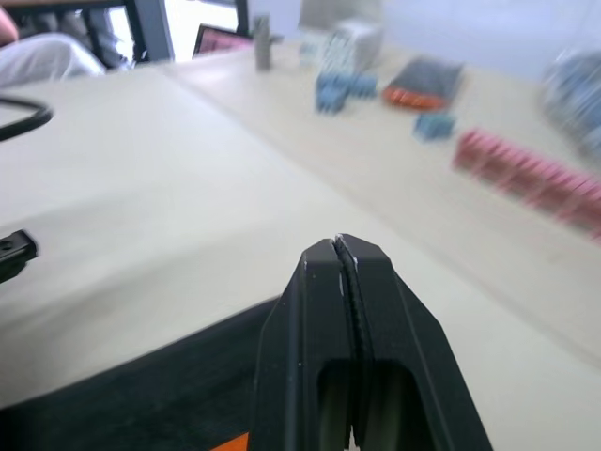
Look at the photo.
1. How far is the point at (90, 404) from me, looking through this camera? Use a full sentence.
The distance from the camera to the point at (90, 404) is 15.4 cm.
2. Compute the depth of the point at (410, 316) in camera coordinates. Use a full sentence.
The point at (410, 316) appears at a camera distance of 6.6 cm.
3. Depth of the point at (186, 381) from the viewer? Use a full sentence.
In this image, the depth of the point at (186, 381) is roughly 16.1 cm.
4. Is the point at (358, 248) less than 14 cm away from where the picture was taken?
yes
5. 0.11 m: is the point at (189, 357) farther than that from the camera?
yes
